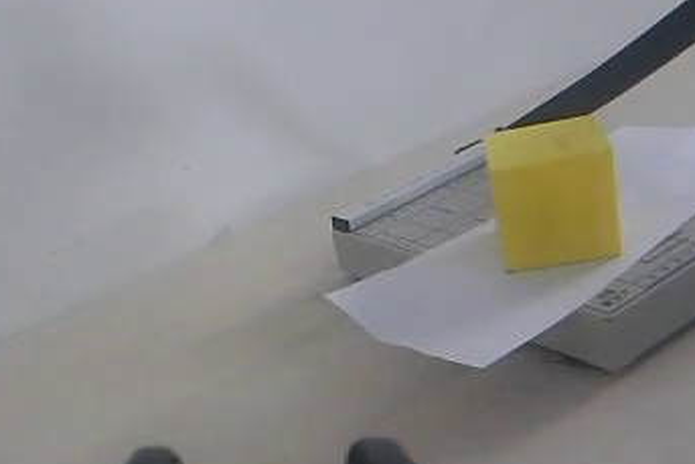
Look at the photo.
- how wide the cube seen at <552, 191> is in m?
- 0.062 metres
